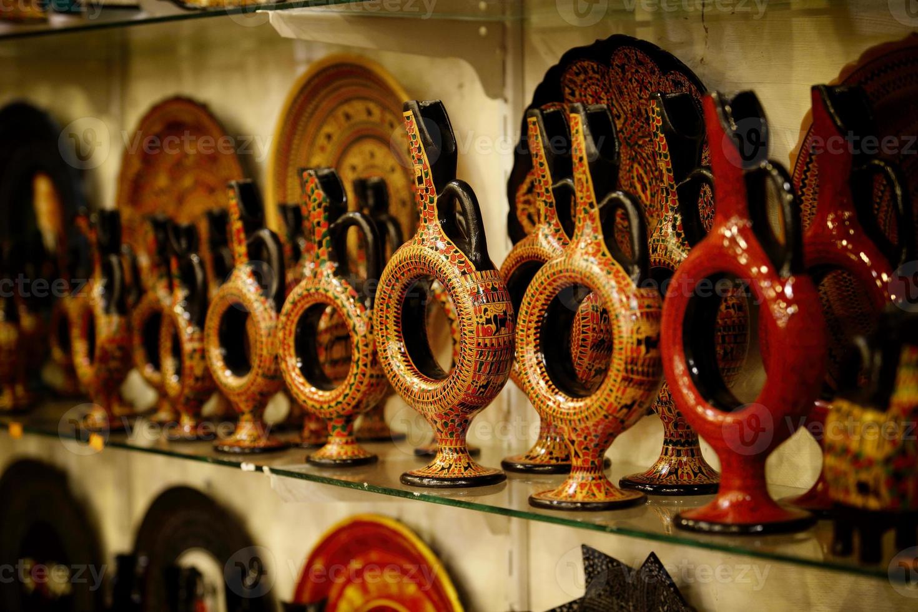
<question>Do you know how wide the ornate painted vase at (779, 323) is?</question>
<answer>Looks like 0.107 metres.</answer>
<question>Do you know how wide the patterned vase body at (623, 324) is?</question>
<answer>Looks like 0.103 metres.</answer>
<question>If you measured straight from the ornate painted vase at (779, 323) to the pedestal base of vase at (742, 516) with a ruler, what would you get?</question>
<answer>It's about 0.137 metres.</answer>
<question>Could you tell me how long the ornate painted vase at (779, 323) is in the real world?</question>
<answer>I make the ornate painted vase at (779, 323) about 0.299 metres.</answer>
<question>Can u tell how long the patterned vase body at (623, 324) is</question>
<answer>My estimate is 0.295 metres.</answer>
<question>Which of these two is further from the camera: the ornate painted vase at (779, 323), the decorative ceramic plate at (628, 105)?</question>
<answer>the decorative ceramic plate</answer>
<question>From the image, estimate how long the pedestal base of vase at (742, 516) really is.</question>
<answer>0.096 metres or so.</answer>
